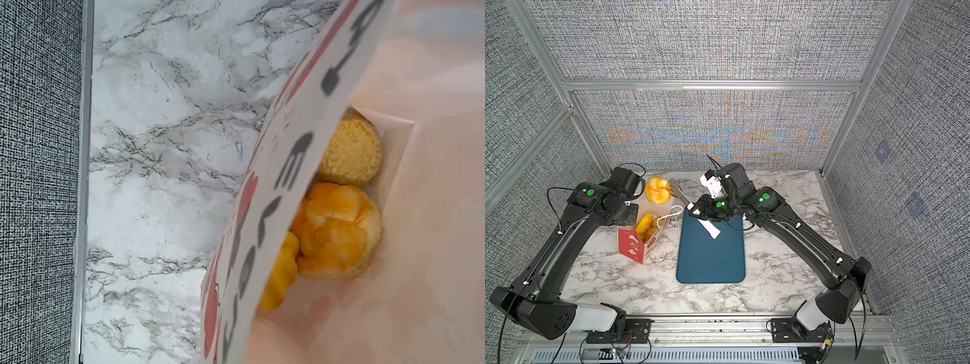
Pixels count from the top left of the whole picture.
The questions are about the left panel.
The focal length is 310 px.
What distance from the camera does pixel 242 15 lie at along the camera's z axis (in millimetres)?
363

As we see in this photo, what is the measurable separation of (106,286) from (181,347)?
11.9 centimetres

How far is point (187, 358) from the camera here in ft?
1.10

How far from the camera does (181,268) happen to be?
1.146 feet

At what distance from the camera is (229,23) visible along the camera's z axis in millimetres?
365

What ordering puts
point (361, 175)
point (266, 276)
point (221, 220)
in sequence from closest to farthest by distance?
point (266, 276) → point (361, 175) → point (221, 220)

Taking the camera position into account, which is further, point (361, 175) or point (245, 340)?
point (361, 175)

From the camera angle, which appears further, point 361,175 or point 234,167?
point 234,167

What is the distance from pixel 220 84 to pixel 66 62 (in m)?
0.25

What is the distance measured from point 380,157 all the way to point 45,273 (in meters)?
0.42

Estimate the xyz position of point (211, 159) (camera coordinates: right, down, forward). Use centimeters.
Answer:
(-3.5, -2.1, 35.4)

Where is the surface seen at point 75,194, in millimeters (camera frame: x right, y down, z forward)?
(-253, 18, 450)

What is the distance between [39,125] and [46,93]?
42 millimetres

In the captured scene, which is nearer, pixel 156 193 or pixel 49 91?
pixel 156 193

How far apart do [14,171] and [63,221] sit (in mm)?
94

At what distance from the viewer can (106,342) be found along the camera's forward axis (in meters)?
0.36

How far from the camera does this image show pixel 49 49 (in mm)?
417

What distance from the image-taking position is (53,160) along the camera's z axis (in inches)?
16.32

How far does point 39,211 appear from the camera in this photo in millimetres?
388

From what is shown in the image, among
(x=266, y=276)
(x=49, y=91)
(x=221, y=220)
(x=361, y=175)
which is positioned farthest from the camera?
(x=49, y=91)

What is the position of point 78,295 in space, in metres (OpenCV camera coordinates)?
(-0.229, 0.149, 0.400)

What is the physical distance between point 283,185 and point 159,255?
311mm

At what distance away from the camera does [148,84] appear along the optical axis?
1.244 feet
